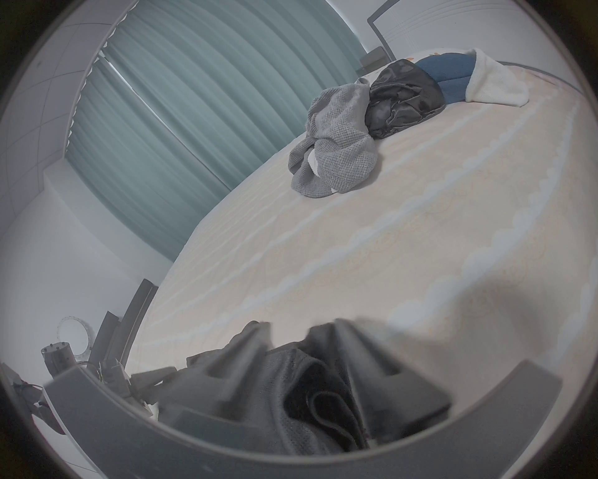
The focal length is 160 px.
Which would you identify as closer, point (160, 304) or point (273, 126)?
point (160, 304)

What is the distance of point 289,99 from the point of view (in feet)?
3.324

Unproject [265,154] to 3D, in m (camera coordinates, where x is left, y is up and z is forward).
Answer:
(0.294, 0.745, 1.292)

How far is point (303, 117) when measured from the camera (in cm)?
111.5

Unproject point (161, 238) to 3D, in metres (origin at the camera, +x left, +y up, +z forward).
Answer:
(1.858, 0.023, 1.777)

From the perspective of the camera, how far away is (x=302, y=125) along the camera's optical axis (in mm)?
1159

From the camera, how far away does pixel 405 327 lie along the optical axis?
0.077m

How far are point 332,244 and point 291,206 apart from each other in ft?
0.452

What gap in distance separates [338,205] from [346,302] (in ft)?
0.391

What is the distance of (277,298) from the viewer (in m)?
0.156

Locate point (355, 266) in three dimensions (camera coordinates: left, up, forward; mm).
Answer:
(-46, -21, 126)

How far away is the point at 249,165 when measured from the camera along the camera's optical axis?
134.2 cm

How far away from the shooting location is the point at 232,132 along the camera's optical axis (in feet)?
3.751

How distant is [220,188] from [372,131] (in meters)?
1.548

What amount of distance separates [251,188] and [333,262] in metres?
0.597

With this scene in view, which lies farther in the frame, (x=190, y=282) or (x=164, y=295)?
(x=164, y=295)

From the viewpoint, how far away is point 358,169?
171 millimetres

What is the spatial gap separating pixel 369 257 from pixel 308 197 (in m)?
0.160

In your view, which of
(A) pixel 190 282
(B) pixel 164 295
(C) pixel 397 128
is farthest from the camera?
(B) pixel 164 295

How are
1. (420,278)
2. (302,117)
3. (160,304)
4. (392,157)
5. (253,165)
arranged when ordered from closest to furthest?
(420,278) < (392,157) < (160,304) < (302,117) < (253,165)

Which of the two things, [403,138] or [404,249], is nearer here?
[404,249]

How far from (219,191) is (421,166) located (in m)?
1.666

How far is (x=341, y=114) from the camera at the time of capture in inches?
7.06
